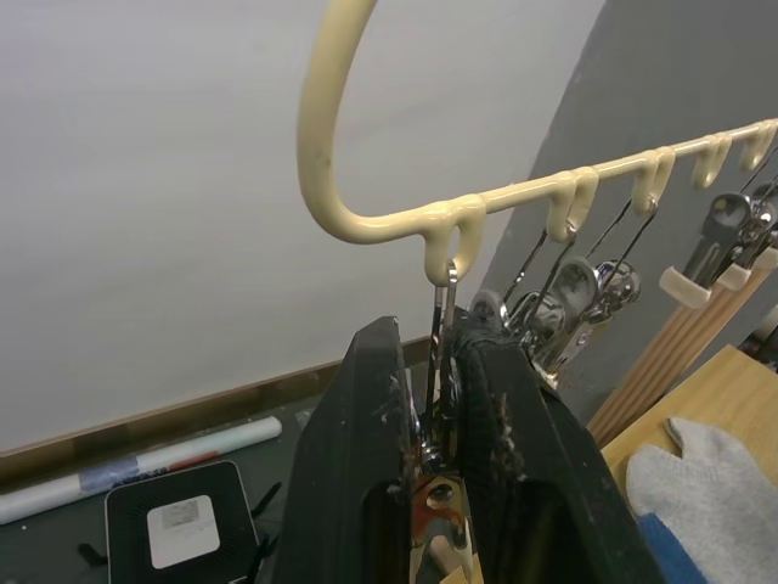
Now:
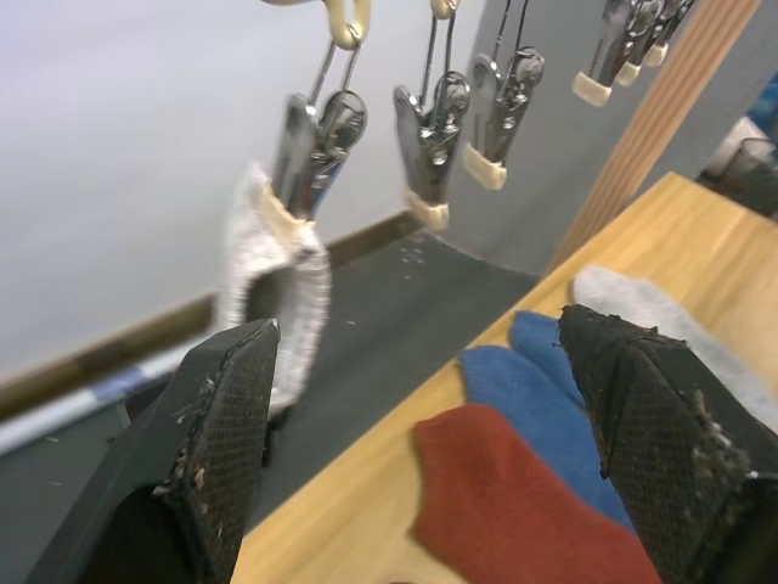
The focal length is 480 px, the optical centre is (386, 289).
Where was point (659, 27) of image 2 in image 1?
[775, 232]
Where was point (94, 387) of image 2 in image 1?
[83, 473]
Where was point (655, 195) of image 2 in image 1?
[718, 373]
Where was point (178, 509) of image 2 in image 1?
on the gripper
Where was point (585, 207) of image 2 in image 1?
[637, 373]
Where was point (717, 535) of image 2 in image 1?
on the gripper
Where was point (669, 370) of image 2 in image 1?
on the gripper
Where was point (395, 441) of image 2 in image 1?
out of view
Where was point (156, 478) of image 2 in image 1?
on the gripper
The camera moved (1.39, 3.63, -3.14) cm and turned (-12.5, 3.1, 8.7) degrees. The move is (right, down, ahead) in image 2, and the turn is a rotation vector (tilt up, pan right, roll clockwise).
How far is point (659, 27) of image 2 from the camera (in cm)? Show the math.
Match in image 1: (775, 232)
Lens distortion: small
With the camera's turn undone = (775, 232) rotated by (12.5, -3.1, -8.7) degrees = (736, 67)
Disparity in x = 736 - 659 = 77 px
Pixels from centre = 736 - 386 = 350 px
Depth = (focal length * move right - pixels from centre * move ahead) / disparity = (480 * 1.39 - 350 * (-3.14)) / 77 = (667.2 - (-1099)) / 77 = 1766.2 / 77 = 22.9 cm
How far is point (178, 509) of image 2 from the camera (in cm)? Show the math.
Match in image 1: it moves with the camera, so can't triangulate
Depth by eye ~ 5.8 cm
